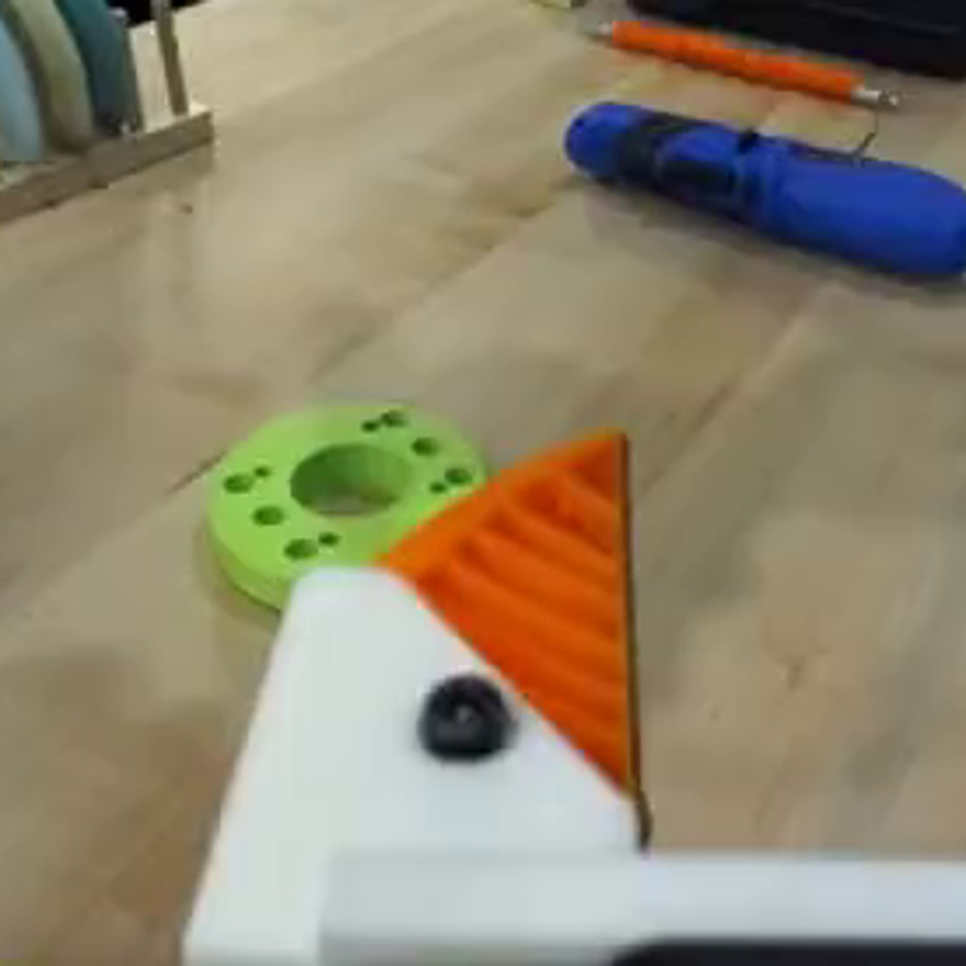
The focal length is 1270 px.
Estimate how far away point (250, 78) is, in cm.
70.9
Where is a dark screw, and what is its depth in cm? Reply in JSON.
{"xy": [467, 729], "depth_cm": 13.0}
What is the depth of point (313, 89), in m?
0.706
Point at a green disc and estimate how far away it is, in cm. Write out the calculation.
Position in the image: (341, 474)
Opposite edges: (211, 545), (453, 428)
Span in pixels = √((453 - 211)² + (545 - 428)²) = 269 px
True span ≈ 8.8 cm
Depth = focal length · true span / span in pixels = 1270 · 8.8 / 269 = 41.5 cm
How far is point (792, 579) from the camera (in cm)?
41.4
